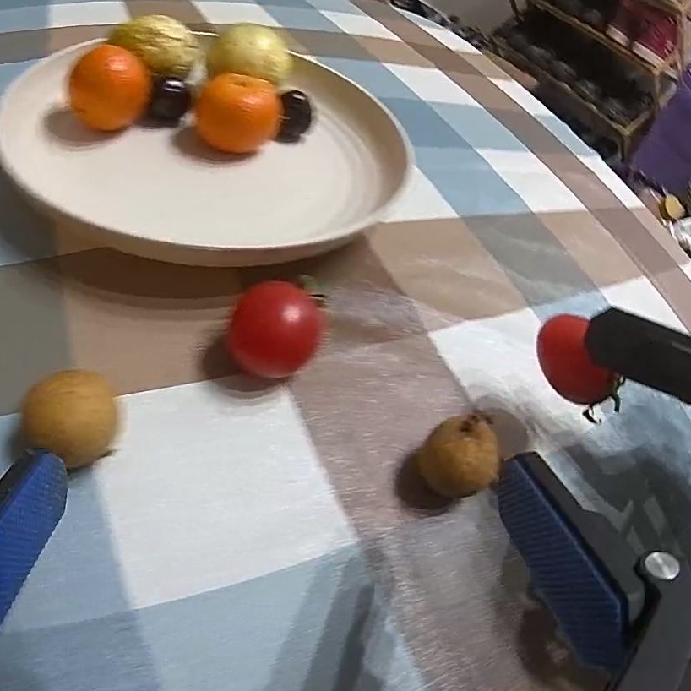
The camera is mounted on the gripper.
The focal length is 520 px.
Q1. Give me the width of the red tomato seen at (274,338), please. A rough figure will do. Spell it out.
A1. Twenty-eight millimetres.

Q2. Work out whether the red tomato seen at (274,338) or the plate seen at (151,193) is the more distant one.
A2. The plate.

